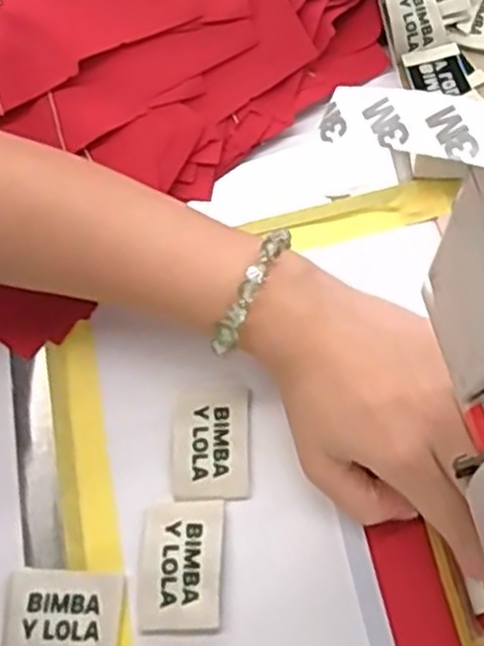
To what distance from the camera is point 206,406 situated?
38.8 centimetres

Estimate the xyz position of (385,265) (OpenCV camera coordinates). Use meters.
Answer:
(0.078, -0.032, 0.402)

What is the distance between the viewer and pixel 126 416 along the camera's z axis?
1.290 feet

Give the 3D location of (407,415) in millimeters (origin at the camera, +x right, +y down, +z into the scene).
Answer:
(70, 36, 322)

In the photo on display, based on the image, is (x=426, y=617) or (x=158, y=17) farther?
(x=158, y=17)

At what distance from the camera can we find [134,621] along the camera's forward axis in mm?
370

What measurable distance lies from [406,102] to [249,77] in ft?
0.877

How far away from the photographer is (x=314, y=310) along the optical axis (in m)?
0.340

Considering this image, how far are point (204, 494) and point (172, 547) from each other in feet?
0.082

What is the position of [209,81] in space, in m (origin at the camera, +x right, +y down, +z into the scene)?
(-0.019, -0.135, 0.403)

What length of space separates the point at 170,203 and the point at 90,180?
1.48 inches

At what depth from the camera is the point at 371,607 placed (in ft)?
1.178

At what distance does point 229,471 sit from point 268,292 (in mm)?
91

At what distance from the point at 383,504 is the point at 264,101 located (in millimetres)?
218

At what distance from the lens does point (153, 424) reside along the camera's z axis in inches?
15.37

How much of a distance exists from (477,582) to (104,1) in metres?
0.338

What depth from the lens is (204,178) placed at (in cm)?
41.5

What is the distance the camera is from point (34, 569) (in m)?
0.378

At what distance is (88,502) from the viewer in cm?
38.5
